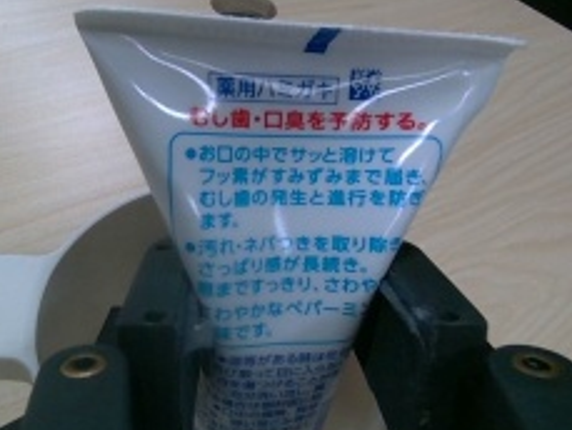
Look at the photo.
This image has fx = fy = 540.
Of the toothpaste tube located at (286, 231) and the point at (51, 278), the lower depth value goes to the toothpaste tube located at (286, 231).
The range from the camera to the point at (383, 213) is 83 mm.
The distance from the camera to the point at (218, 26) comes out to 75 mm.
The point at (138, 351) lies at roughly 70 mm from the camera.
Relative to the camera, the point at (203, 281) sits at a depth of 81 mm.
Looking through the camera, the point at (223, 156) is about 78 mm away.
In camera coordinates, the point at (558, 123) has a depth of 373 mm.
